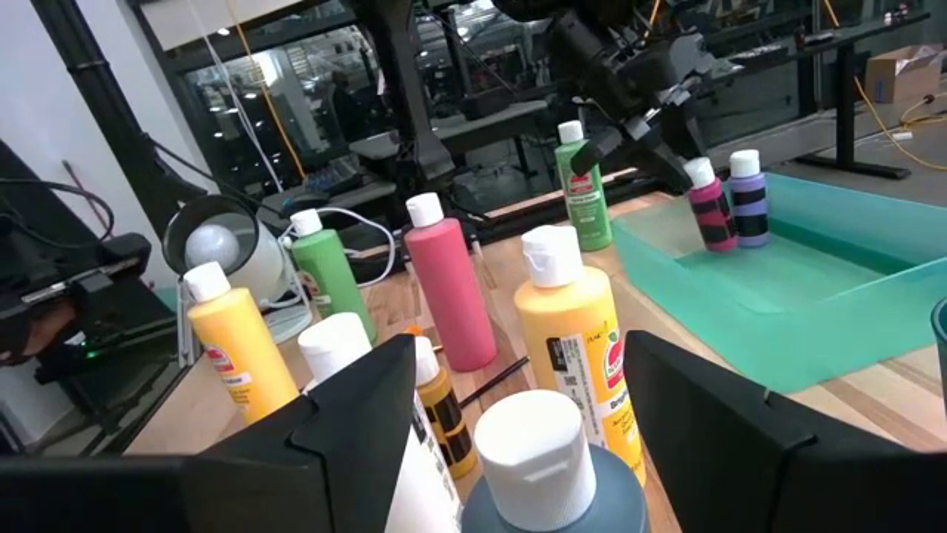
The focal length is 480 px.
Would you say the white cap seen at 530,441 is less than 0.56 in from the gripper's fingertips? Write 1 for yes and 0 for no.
0
